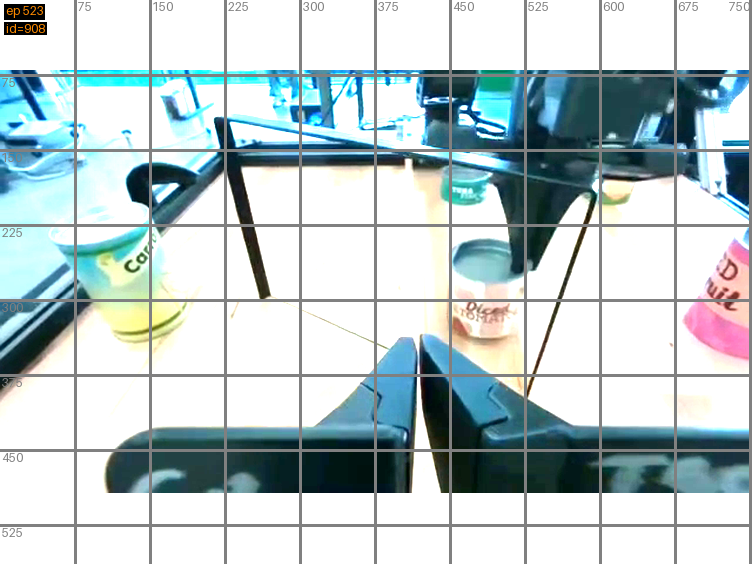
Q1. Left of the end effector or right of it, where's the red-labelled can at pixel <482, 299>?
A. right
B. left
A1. A

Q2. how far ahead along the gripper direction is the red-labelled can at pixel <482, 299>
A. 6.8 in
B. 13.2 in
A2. A

